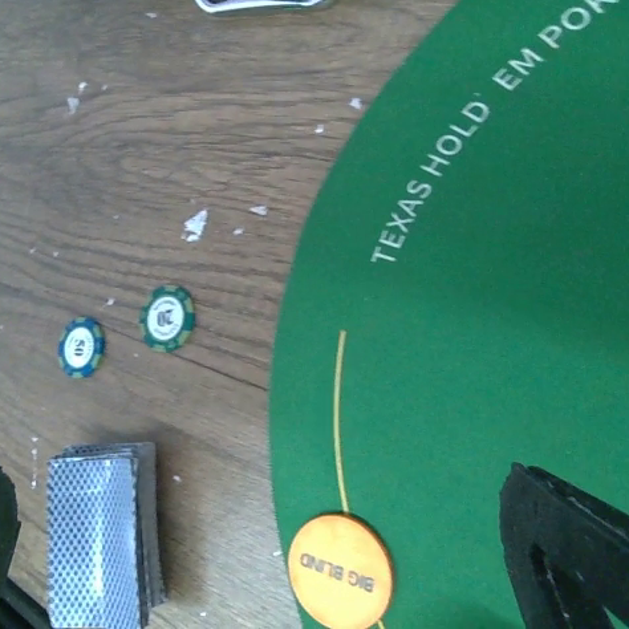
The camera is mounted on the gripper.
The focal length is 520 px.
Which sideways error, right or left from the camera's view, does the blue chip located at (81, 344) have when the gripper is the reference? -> left
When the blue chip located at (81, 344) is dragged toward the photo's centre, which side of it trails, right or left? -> left
